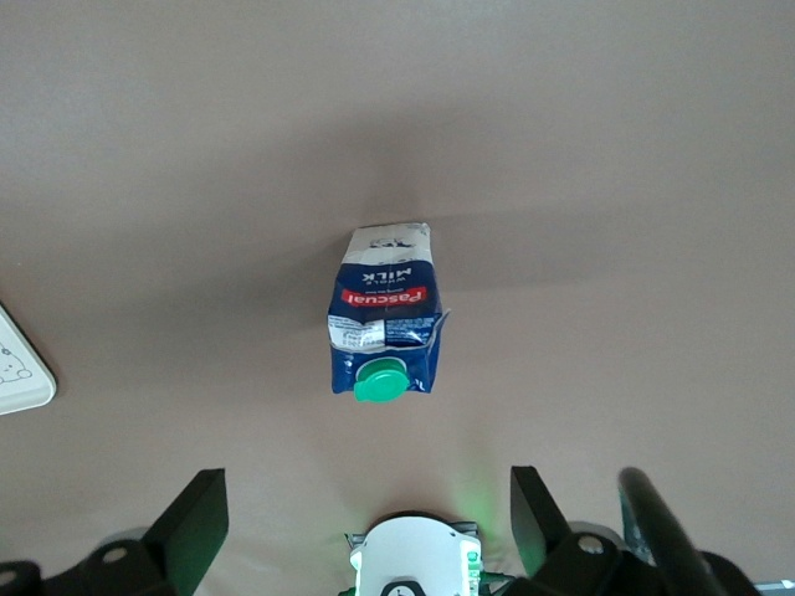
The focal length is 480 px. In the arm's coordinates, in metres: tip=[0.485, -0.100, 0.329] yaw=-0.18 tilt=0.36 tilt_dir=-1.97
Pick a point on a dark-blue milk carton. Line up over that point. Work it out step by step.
Dark-blue milk carton: at (385, 311)
Going straight down, the gripper lands at: (412, 206)
Offset right in the picture ≈ -0.008 m
Offset up in the picture ≈ -0.016 m
Picture right, in the arm's axes = (cos(yaw), sin(yaw)) = (cos(-0.18), sin(-0.18)) = (0.984, -0.179)
Picture up, in the arm's axes = (-sin(yaw), cos(yaw)) = (0.179, 0.984)
Move = offset right × picture right + offset up × picture up = -0.008 × (0.984, -0.179) + (-0.016) × (0.179, 0.984) = (-0.011, -0.014) m
Goal = tip + move = (0.485, -0.100) + (-0.011, -0.014) = (0.474, -0.114) m
Length of the move = √((-0.011)² + (-0.014)²) = 0.018 m
Lined up before the move (within 0.02 m)? 0.018 < 0.02, so yes
